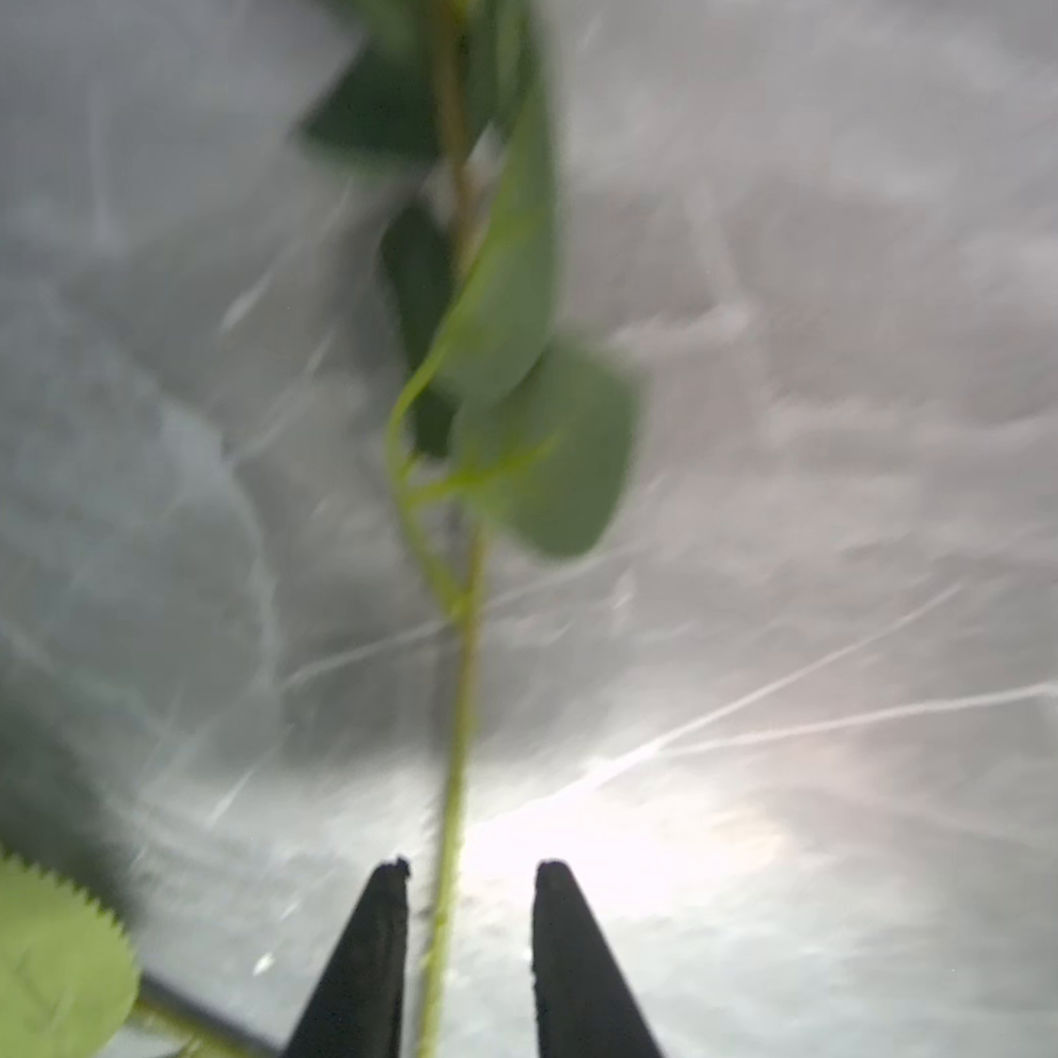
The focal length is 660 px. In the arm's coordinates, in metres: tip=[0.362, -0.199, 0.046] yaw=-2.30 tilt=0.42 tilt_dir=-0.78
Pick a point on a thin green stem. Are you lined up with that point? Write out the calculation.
Thin green stem: at (459, 727)
Spot straight below the gripper: (466, 798)
Gap right in the image ≈ -0.001 m
Gap up in the image ≈ 0.014 m
Image right, in the arm's axes = (cos(yaw), sin(yaw)) = (cos(-2.30), sin(-2.30)) = (-0.666, -0.746)
Image up, in the arm's axes = (-sin(yaw), cos(yaw)) = (0.746, -0.666)
Move = gap right × image right + gap up × image up = -0.001 × (-0.666, -0.746) + 0.014 × (0.746, -0.666) = (0.011, -0.009) m
New position = tip + move = (0.362, -0.199) + (0.011, -0.009) = (0.373, -0.208) m
Length of the move = √(0.011² + (-0.009)²) = 0.014 m
Lined up (within 0.02 m)? 0.014 < 0.02, so yes
